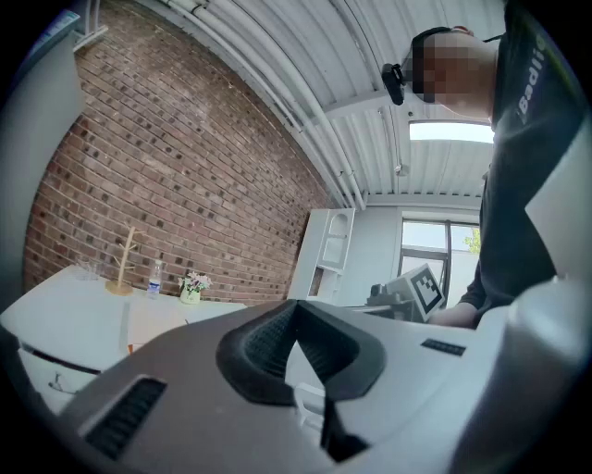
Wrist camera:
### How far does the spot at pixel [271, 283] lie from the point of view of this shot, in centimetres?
About 136.2 centimetres.

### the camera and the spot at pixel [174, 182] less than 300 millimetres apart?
nope

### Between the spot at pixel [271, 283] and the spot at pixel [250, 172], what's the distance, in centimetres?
Around 106.9 centimetres, point to point.

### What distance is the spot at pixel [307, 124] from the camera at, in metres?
It's about 1.233 metres away.

